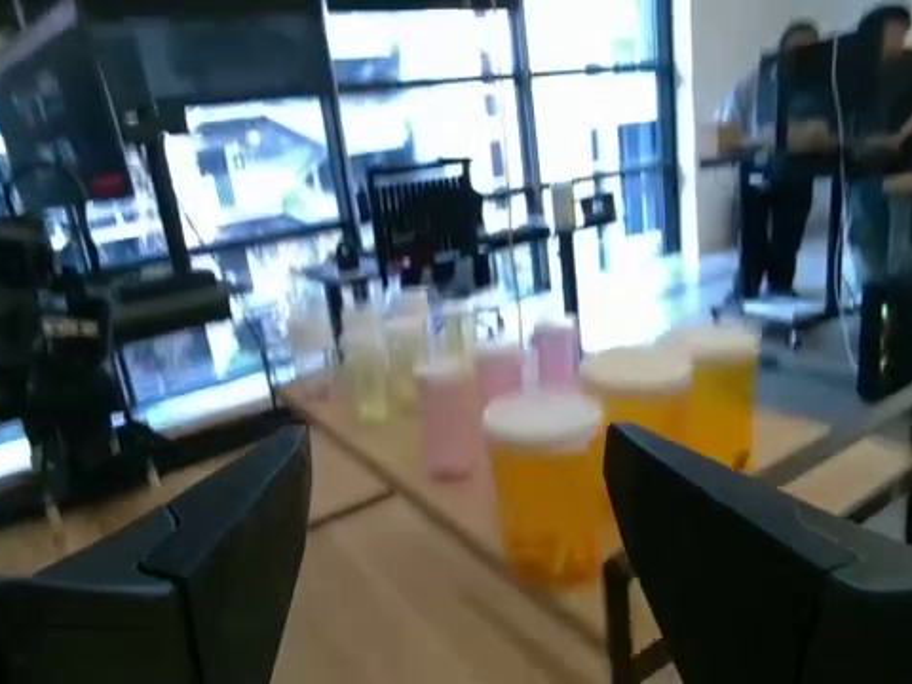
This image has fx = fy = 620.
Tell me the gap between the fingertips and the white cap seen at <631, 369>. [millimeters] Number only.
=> 173
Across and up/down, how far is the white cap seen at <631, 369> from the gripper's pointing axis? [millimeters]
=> right: 83, then down: 45
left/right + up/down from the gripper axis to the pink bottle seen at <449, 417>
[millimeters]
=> right: 9, then down: 91
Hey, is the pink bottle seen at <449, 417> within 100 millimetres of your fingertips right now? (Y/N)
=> N
